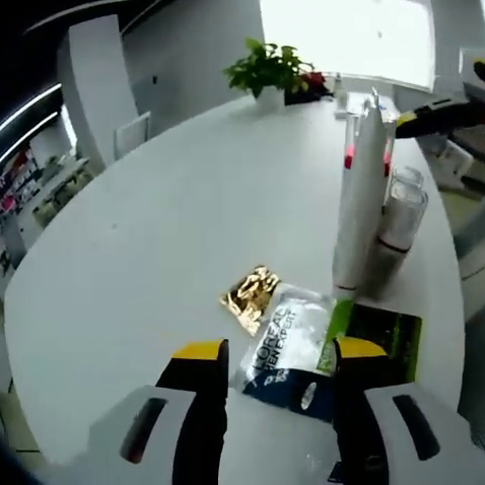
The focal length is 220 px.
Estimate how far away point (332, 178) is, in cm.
36.6
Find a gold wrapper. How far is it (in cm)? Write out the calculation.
Pixel: (247, 299)
Opposite edges: (236, 317), (278, 280)
Span in the image = sqrt((278 - 236)^2 + (317 - 280)^2) = 56 px
Real span ≈ 5.9 cm
Distance from the camera = focal length * real span / span in the image = 220 * 5.9 / 56 = 23.2 cm
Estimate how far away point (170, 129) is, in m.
0.93
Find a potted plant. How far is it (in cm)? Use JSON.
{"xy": [272, 71], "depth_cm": 67.4}
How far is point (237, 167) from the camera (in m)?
0.44
